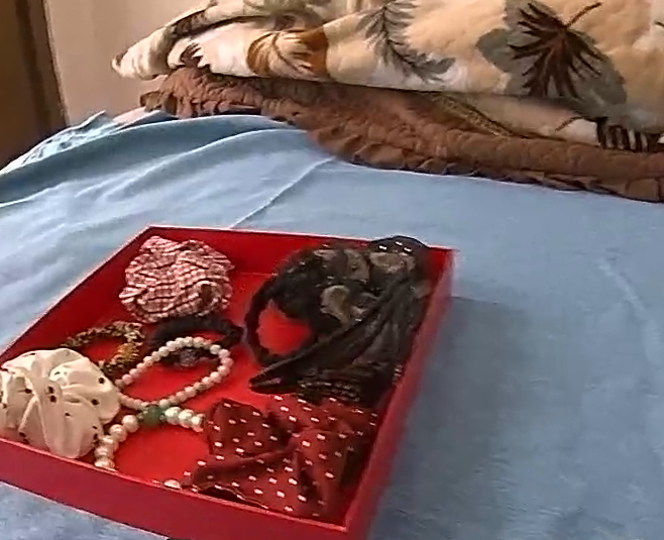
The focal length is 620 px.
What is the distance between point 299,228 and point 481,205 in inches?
6.54

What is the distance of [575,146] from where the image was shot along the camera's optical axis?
574 millimetres

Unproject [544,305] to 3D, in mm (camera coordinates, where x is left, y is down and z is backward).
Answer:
(-142, 21, -399)

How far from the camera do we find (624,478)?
0.259m

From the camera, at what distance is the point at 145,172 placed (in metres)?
0.688

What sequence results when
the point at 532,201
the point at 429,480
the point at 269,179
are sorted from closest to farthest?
the point at 429,480 < the point at 532,201 < the point at 269,179

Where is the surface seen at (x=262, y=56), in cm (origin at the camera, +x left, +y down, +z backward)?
(8.3, -24.9, -68.7)

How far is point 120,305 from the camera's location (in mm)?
430

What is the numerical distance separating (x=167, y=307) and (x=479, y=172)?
1.223 feet

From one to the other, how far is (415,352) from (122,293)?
211 mm

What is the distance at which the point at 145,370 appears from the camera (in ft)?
1.155

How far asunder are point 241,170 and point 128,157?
0.551 feet

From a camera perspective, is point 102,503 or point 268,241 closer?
point 102,503

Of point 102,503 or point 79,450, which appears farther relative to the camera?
point 79,450

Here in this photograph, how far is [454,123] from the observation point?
63.3 centimetres

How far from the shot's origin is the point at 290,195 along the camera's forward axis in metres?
0.604

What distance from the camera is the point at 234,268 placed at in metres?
0.461

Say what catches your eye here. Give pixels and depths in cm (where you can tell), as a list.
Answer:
- red tray (253, 526): 22.5 cm
- red dotted bow (284, 455): 23.6 cm
- blue cloth (617, 390): 31.6 cm
- checked scrunchie (174, 275): 40.3 cm
- pearl bracelet (174, 379)
- white scrunchie (42, 403): 27.4 cm
